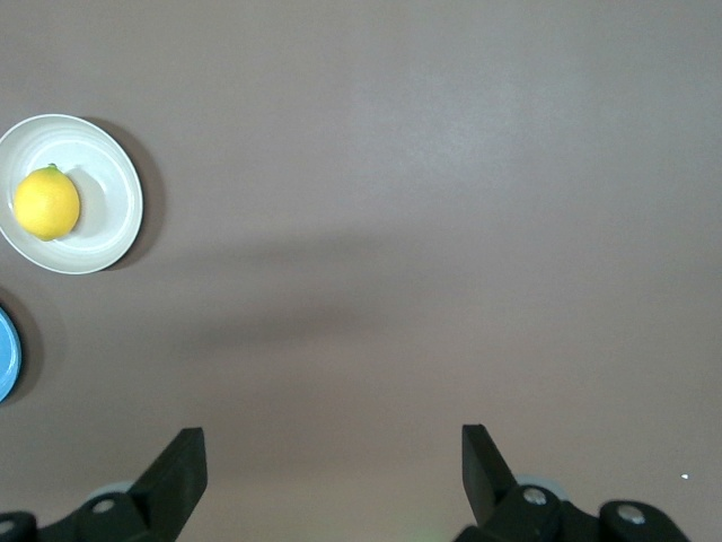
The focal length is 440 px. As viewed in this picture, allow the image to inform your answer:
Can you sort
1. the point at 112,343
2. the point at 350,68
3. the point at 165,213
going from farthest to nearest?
the point at 112,343, the point at 165,213, the point at 350,68

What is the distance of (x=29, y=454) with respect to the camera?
0.64 meters

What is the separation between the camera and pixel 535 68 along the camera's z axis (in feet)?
1.69

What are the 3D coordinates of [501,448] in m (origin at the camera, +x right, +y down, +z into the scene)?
(0.192, 0.246, 0.607)

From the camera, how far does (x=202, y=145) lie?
548 millimetres

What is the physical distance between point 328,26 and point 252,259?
300mm

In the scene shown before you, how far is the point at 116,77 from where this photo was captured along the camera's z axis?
0.54 metres

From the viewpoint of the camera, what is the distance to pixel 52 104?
0.55 metres

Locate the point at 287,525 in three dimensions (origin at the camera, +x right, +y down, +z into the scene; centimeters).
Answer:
(-11.4, 37.6, 64.4)

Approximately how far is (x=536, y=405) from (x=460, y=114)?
1.302 ft

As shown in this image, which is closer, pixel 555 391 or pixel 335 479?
pixel 555 391

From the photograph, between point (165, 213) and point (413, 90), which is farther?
point (165, 213)

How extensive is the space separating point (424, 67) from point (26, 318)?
631mm

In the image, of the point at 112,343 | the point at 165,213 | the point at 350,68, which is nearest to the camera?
the point at 350,68

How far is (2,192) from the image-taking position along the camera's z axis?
0.55 m

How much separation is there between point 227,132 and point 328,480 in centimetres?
49.7

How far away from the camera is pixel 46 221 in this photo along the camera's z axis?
0.51 meters

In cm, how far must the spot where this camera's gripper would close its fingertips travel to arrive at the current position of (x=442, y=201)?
42.7

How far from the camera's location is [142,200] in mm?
564

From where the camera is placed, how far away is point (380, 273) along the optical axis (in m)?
0.57

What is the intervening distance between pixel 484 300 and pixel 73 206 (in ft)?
1.73

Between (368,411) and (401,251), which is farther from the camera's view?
(368,411)

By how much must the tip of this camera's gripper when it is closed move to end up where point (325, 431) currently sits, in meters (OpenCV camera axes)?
(-0.043, 0.164, 0.449)

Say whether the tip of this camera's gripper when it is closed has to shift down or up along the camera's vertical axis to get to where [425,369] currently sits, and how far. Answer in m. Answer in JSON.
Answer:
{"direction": "down", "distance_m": 0.071}

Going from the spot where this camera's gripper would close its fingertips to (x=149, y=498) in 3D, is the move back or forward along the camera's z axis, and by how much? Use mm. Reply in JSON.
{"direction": "back", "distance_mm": 51}

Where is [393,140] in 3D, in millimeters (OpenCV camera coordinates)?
(36, -163, 537)

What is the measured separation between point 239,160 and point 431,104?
0.25 meters
